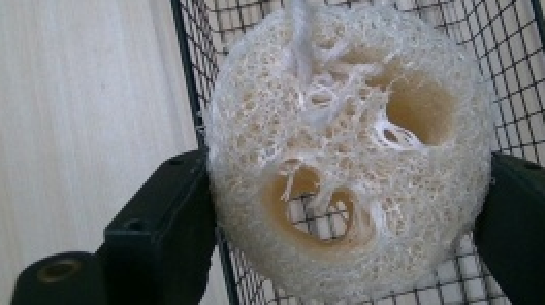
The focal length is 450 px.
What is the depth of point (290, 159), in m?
0.08
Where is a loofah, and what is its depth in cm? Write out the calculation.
Location: (347, 118)
Opposite edges: (323, 298), (369, 7)
Size in pixels = sqrt((369 - 323)^2 + (298 - 7)^2) = 295 px
Actual size ≈ 5.6 cm
Distance from the camera = focal length * actual size / size in pixels = 450 * 5.6 / 295 = 8.5 cm
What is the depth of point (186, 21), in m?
0.26
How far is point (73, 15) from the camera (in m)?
0.27
